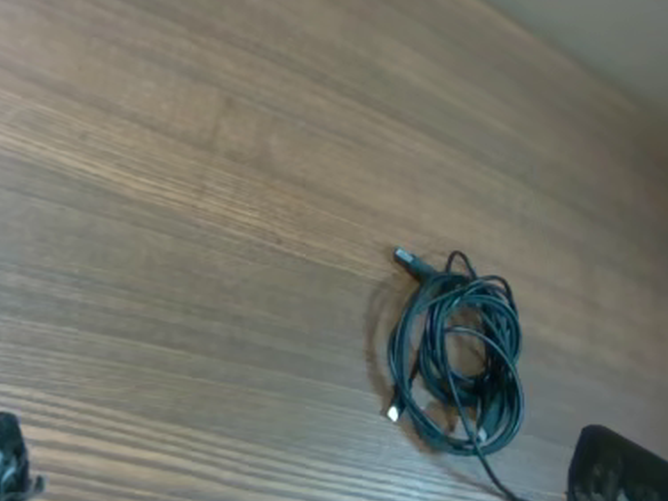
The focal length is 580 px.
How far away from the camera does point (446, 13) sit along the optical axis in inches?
23.35

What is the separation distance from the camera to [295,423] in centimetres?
33.2

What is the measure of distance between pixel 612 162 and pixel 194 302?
53.2 centimetres

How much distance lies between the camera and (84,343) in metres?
0.284

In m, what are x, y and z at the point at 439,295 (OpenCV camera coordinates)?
(0.073, 0.032, 0.408)

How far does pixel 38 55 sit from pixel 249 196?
5.90 inches

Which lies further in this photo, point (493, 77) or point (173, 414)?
point (493, 77)

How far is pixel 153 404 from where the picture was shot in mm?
292

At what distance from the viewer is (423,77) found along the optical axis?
52.7cm

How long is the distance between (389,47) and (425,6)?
0.093m

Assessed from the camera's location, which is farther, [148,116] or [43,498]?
[148,116]

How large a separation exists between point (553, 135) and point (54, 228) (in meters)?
0.504

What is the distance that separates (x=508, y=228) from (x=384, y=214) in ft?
0.454

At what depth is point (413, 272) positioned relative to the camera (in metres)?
0.427

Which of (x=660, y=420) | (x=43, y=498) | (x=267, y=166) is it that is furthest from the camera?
(x=660, y=420)

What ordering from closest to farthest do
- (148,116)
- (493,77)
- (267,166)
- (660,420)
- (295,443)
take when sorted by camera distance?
(295,443), (148,116), (267,166), (660,420), (493,77)

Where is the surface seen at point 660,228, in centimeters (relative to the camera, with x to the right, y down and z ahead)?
(36.5, -2.5, 66.1)

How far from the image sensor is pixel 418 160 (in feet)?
1.566

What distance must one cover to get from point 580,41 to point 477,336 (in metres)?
0.461

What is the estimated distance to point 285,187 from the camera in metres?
0.392

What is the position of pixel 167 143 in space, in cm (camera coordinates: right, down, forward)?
(-10.4, -6.7, 35.4)

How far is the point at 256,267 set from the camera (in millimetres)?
356

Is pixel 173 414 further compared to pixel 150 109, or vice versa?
pixel 150 109
